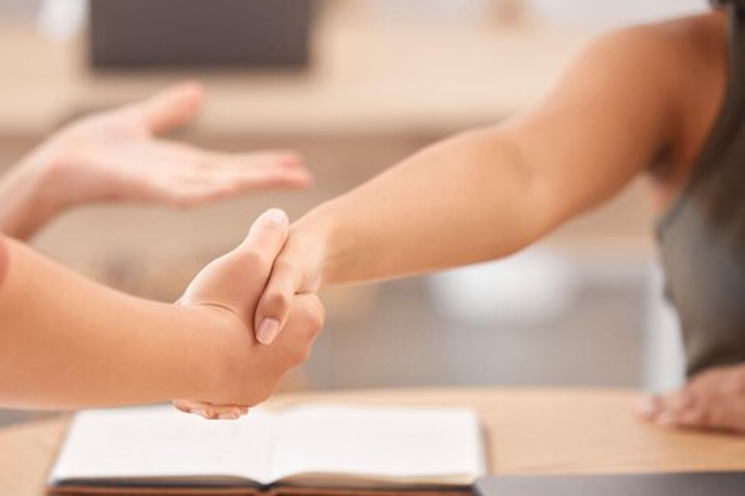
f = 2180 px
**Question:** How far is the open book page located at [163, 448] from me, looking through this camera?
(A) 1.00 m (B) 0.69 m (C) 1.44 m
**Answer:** C

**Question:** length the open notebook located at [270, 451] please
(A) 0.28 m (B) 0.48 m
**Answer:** A

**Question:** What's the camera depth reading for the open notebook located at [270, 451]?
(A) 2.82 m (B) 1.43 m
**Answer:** B

